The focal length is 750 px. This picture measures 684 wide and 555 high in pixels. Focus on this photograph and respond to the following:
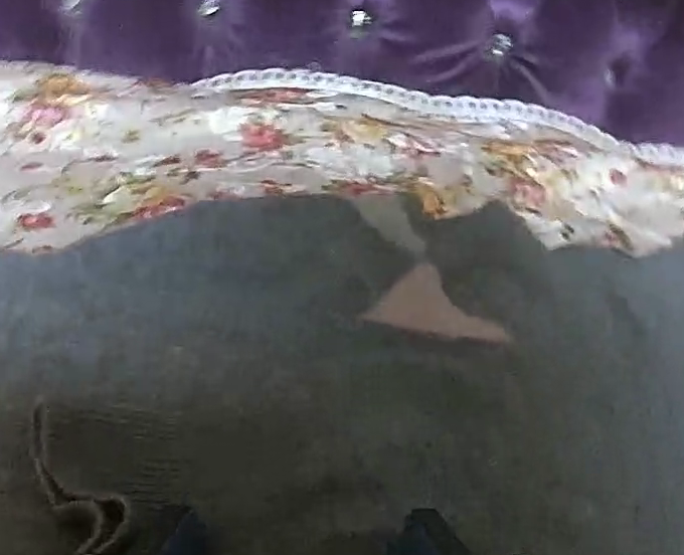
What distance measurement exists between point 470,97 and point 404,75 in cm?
4.5

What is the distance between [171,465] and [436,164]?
25.8cm

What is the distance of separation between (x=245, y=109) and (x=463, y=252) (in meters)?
0.149

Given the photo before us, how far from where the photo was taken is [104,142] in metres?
0.331

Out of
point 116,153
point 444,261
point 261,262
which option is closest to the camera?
point 261,262

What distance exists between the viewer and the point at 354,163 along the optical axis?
356 mm

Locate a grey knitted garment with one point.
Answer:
(514, 410)

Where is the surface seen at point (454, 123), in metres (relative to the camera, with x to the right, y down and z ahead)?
(0.068, -0.094, 0.447)

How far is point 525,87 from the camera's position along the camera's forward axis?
1.563 feet

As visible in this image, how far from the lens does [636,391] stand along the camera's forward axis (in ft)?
0.719

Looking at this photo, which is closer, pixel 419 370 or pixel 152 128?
pixel 419 370

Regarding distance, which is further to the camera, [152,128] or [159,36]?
[159,36]

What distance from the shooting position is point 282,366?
0.176 m

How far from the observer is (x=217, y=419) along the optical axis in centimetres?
15.5

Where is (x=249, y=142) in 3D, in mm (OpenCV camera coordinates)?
(-43, -64, 348)

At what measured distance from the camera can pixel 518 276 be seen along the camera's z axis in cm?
26.5

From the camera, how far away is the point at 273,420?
0.156m

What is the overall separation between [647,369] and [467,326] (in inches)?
2.51
